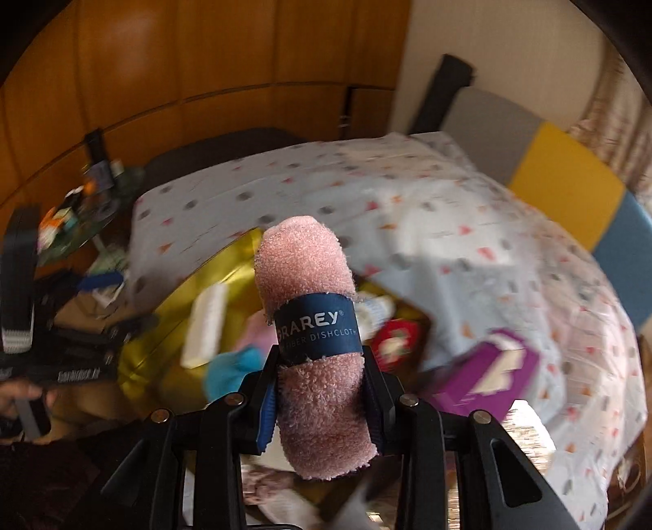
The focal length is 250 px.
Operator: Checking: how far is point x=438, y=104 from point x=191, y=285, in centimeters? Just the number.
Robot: 116.0
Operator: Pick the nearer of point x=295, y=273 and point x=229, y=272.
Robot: point x=295, y=273
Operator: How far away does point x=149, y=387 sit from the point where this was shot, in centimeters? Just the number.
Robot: 23.2
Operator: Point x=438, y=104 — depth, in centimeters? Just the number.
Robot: 79.5
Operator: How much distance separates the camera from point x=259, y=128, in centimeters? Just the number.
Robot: 83.0
